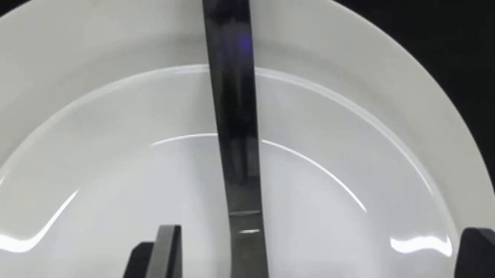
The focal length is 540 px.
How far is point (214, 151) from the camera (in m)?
0.208
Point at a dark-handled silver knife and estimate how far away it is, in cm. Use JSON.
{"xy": [237, 100], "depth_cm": 18.6}
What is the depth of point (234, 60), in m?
0.182
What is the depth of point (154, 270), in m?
0.131
